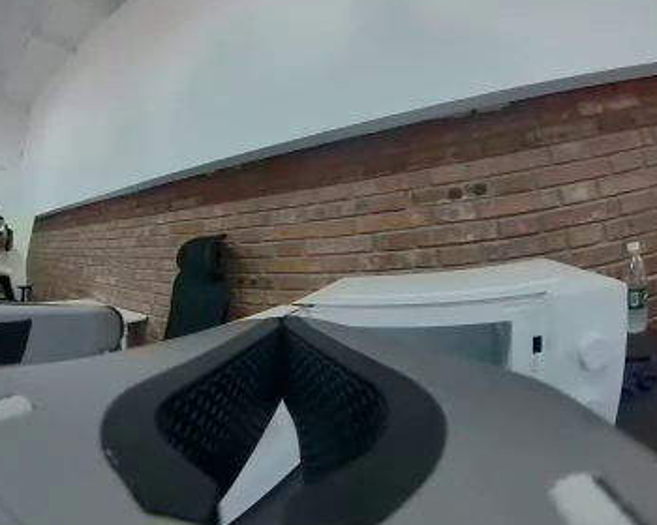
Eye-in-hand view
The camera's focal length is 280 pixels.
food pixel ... No food in view
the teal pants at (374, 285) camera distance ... No teal pants in this image
